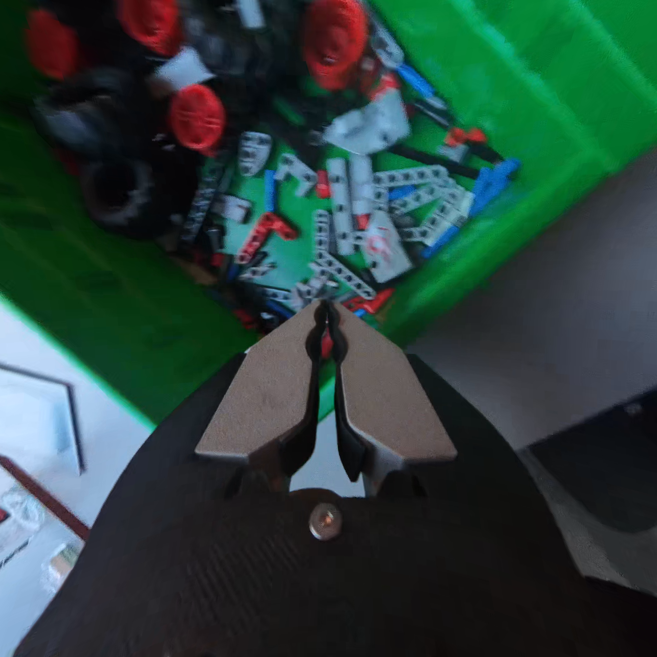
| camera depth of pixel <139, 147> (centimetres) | 15.6 |
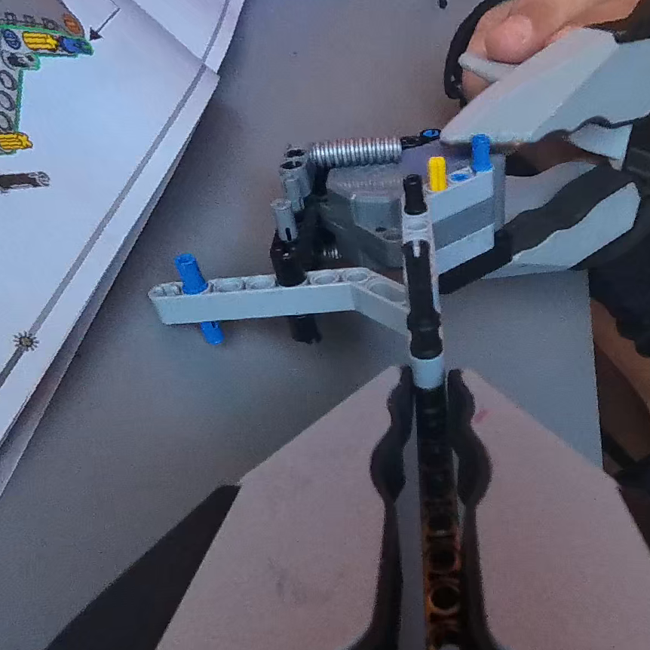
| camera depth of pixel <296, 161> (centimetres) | 18.2 |
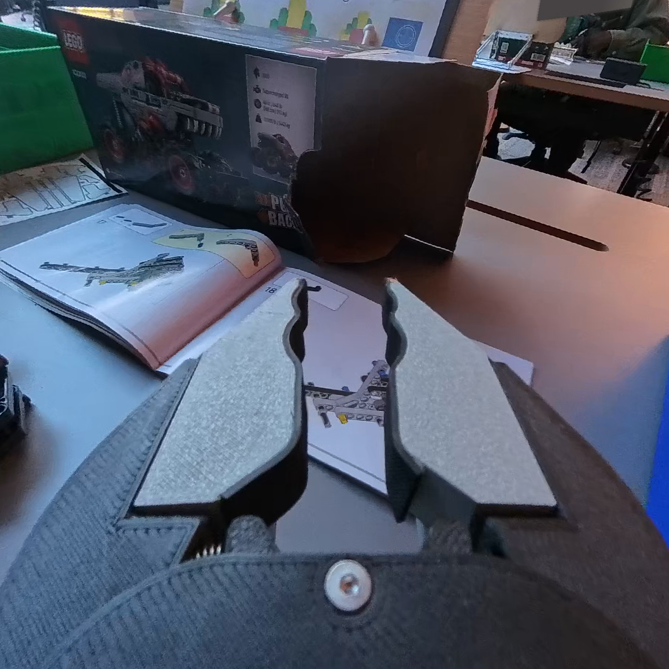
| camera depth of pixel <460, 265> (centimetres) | 32.7 |
